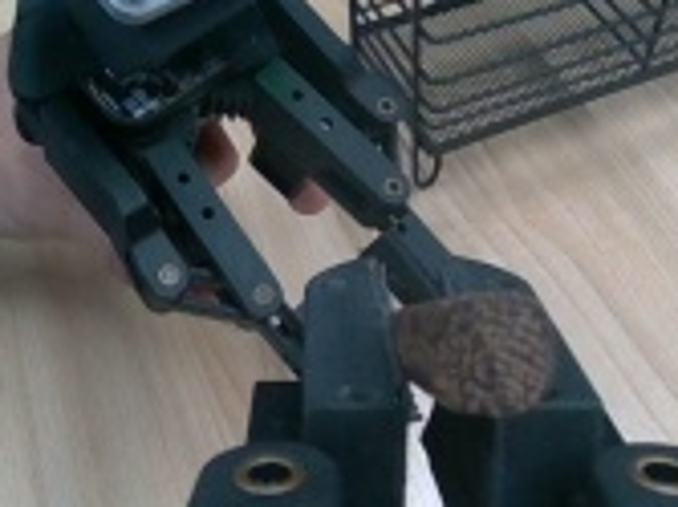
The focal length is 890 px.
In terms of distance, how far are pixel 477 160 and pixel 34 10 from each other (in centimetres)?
21.2

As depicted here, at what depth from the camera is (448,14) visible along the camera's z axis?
432 millimetres

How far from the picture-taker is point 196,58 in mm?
219

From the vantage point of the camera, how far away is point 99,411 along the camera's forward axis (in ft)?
1.01

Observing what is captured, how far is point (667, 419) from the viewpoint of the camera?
0.958ft

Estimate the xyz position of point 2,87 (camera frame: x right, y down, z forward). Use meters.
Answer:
(-0.099, -0.049, 0.259)

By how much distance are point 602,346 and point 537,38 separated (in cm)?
16.9

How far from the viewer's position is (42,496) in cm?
29.0

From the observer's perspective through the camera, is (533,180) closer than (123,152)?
No

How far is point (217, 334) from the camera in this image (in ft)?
1.07

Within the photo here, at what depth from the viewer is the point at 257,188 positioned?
0.37m

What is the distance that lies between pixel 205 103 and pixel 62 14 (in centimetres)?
4.2

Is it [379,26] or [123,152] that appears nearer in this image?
[123,152]

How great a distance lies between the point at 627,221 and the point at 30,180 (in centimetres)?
22.1

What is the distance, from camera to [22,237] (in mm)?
281

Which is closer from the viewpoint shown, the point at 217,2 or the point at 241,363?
the point at 217,2

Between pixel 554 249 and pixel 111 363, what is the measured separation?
17.2 centimetres

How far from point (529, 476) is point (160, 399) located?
249 mm

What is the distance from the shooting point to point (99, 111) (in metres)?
0.22

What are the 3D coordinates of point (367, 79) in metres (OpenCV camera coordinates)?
(0.007, -0.046, 0.236)

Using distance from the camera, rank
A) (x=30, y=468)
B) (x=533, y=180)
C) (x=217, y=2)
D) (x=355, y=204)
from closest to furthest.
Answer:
(x=217, y=2) → (x=355, y=204) → (x=30, y=468) → (x=533, y=180)

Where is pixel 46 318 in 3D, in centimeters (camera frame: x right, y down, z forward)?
(-11.2, 2.5, 33.7)

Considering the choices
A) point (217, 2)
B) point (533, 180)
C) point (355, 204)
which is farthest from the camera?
point (533, 180)
